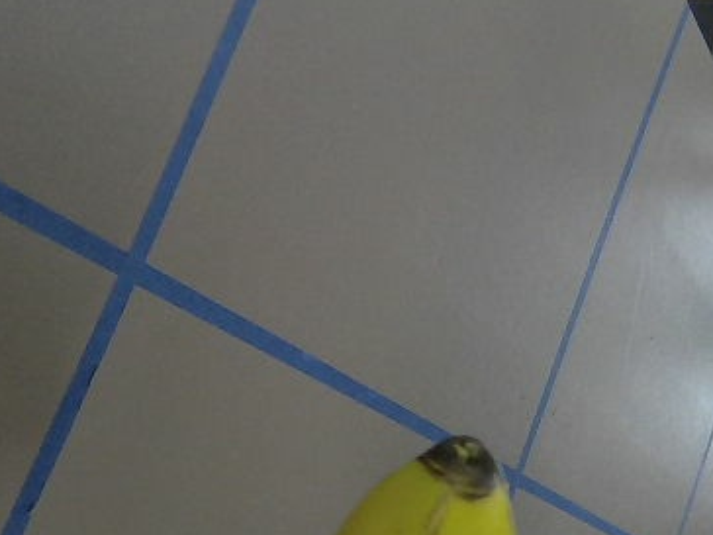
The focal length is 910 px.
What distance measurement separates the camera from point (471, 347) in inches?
22.92

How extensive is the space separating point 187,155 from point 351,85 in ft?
0.36

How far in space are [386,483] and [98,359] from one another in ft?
0.68

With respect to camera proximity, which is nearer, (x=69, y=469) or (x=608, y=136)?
(x=69, y=469)

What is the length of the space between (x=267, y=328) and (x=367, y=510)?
0.837 feet

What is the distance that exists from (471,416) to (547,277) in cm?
11.7

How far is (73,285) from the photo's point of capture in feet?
1.13

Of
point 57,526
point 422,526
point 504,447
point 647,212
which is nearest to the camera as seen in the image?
point 422,526

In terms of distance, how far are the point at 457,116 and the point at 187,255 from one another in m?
0.21

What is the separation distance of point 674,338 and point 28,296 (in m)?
0.67

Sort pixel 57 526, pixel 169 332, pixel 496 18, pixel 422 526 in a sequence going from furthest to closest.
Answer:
pixel 496 18 → pixel 169 332 → pixel 57 526 → pixel 422 526

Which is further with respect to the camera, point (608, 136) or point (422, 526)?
point (608, 136)

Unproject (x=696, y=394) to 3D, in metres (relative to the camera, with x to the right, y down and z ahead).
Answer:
(0.334, 0.127, 0.930)

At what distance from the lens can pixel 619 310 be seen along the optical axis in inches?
29.48

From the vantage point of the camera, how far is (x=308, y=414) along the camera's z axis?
18.43 inches

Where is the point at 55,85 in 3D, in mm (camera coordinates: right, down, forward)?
(-109, -66, 325)

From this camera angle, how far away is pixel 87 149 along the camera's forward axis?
13.36 inches

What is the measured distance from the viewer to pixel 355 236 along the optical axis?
0.47 meters

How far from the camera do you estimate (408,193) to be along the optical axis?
50.3 centimetres

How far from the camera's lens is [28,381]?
0.34 metres

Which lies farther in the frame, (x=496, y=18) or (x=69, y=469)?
(x=496, y=18)

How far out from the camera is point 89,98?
1.105 ft

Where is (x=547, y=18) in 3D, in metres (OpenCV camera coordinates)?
(0.118, -0.155, 0.586)
